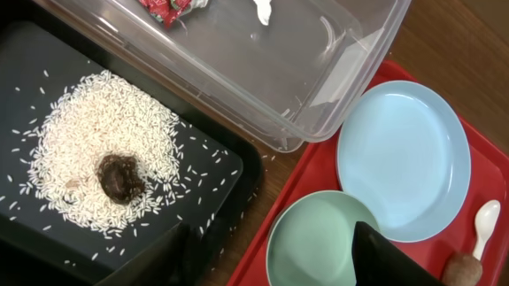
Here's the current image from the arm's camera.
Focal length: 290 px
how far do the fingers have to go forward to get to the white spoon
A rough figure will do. 0.22 meters
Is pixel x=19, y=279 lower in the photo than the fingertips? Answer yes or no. Yes
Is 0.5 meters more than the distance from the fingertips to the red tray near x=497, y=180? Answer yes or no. Yes
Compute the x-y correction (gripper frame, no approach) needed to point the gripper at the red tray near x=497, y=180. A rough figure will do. 0.30 meters right, 0.15 meters down
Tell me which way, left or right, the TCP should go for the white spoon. Right
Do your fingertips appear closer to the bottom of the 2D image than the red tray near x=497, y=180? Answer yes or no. Yes
